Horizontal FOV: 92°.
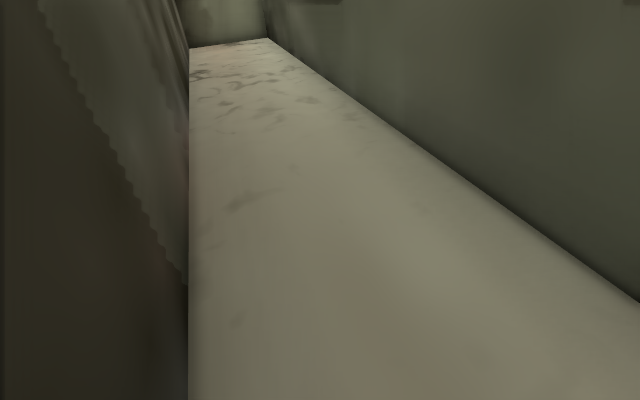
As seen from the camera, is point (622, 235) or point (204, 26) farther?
point (204, 26)

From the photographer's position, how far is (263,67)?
0.40 metres

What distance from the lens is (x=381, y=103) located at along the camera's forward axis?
22.9 centimetres

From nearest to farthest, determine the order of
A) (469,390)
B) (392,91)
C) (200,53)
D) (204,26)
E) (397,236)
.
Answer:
1. (469,390)
2. (397,236)
3. (392,91)
4. (200,53)
5. (204,26)

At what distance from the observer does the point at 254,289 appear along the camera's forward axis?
0.12 metres

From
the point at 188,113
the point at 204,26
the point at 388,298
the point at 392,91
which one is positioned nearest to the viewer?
the point at 388,298

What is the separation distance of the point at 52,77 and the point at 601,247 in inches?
6.33

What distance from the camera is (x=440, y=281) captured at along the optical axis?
0.370ft

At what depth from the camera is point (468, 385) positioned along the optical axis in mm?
85

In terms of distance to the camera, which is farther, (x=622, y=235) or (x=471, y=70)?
(x=471, y=70)

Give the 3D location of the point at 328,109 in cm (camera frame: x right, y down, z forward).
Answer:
(0.7, -7.5, 25.9)

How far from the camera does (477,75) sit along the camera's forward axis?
139mm

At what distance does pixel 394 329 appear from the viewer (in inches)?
3.92

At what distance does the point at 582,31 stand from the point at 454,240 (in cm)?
8.0

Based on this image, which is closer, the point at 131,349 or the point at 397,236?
the point at 131,349

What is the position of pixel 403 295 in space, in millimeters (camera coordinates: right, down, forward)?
(29, 33, 109)

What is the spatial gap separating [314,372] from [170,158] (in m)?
0.12

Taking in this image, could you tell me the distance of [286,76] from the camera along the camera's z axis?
0.35 meters

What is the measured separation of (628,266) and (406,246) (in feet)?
0.23

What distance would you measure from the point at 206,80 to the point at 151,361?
1.168 ft

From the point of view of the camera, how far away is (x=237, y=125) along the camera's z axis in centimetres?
24.7

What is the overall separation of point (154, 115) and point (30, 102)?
0.10 metres

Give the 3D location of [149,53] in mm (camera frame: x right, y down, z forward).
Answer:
(-92, -79, 168)
